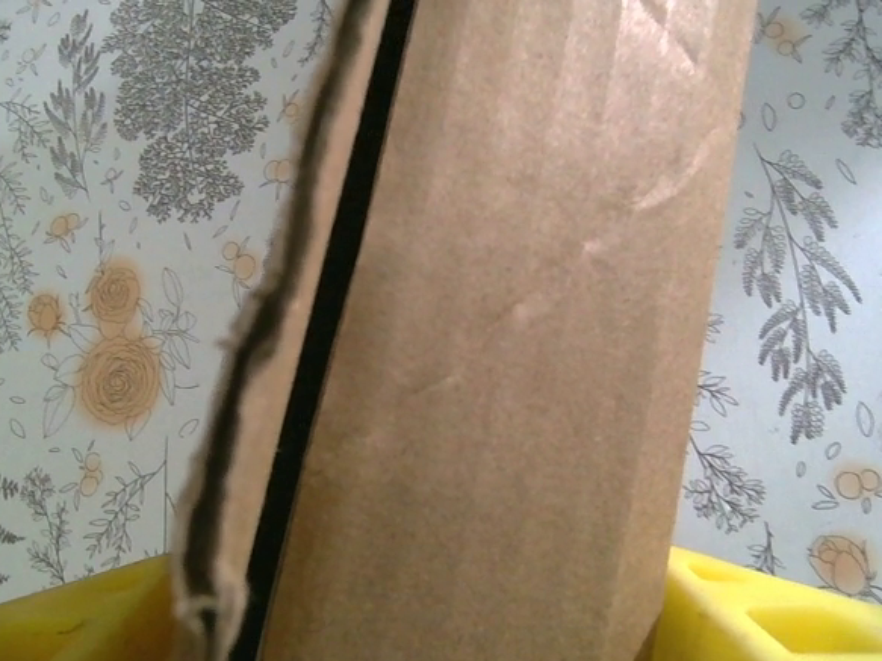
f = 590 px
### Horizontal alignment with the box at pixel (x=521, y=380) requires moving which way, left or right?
Right.

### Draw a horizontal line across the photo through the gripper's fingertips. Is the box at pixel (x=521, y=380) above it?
Yes.

